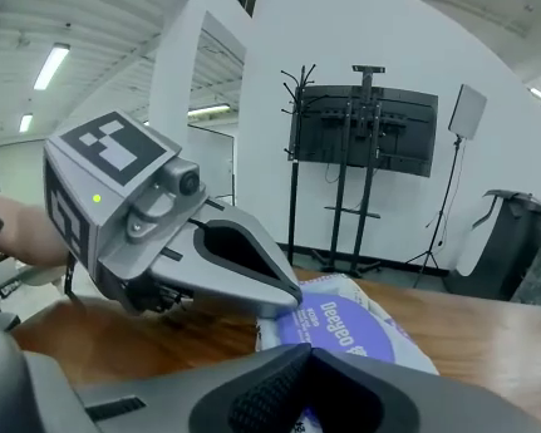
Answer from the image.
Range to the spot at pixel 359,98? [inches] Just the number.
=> 51.8
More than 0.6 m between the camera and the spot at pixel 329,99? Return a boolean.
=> True
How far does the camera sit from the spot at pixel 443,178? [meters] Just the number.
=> 1.366
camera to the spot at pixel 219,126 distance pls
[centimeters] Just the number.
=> 495.0
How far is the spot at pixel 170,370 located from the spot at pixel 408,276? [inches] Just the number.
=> 81.0
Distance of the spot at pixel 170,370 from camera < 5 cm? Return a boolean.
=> False
